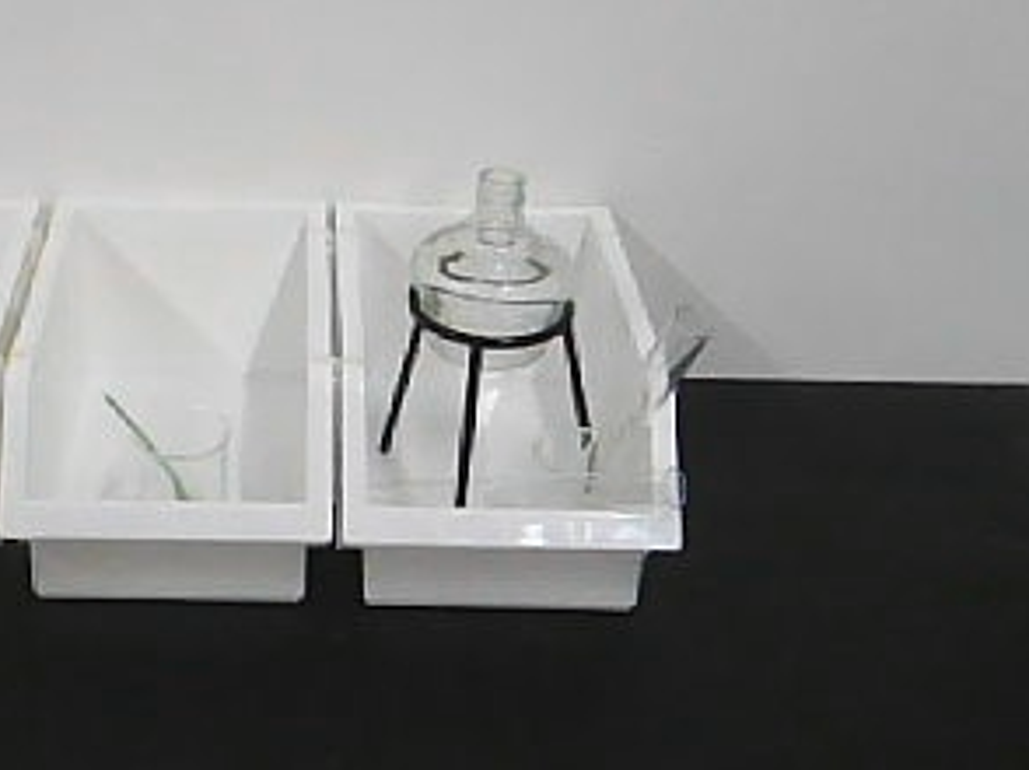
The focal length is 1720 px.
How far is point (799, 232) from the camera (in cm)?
97.3
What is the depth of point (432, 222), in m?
0.96
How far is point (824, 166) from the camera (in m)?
0.96
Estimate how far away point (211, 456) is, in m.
0.92
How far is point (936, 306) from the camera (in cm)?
99.9
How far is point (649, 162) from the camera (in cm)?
95.2
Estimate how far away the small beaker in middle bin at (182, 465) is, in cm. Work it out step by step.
Physical size ≈ 5.9 cm
Edge pixels: (127, 465), (236, 465)
Size in pixels = 236 - 127 = 109 px
Distance from the camera = focal length * physical size / size in pixels = 1720 * 5.9 / 109 = 93.1 cm
